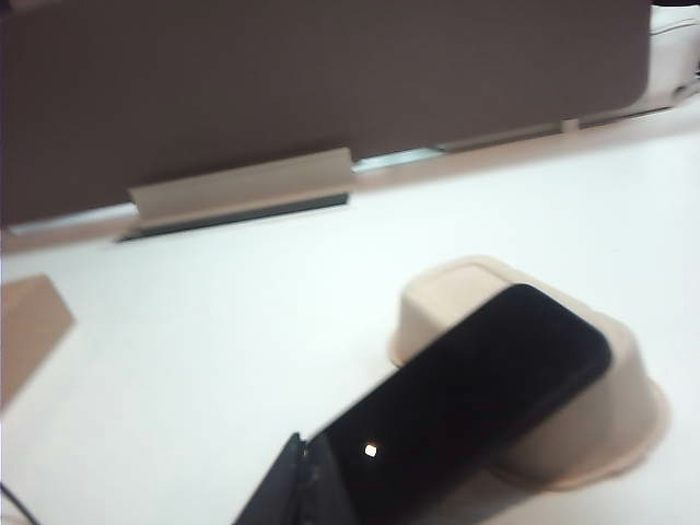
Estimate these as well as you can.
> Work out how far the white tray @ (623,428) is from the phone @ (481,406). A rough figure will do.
approximately 8 centimeters
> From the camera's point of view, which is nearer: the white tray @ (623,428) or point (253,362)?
the white tray @ (623,428)
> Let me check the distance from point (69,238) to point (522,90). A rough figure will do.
approximately 76 centimeters
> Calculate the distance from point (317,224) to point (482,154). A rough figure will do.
approximately 28 centimeters
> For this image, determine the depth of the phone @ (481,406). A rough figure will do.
approximately 24 centimeters
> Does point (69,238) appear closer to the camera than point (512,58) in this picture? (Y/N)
N
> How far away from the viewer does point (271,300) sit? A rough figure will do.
approximately 49 centimeters
